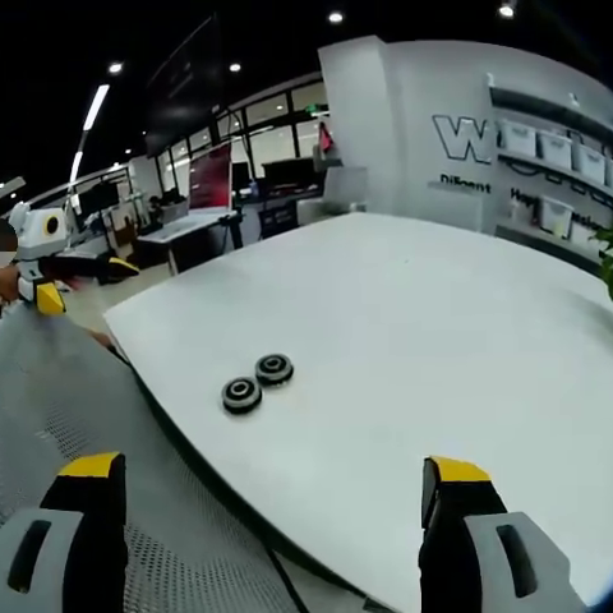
Input: With the gripper opened to 1 in, will the small metal wheel located at [242, 392] fit between the fingers? (yes/no)
Output: No
Input: How far from the camera would you say the small metal wheel located at [242, 392] is in inches?
Output: About 10.8 in
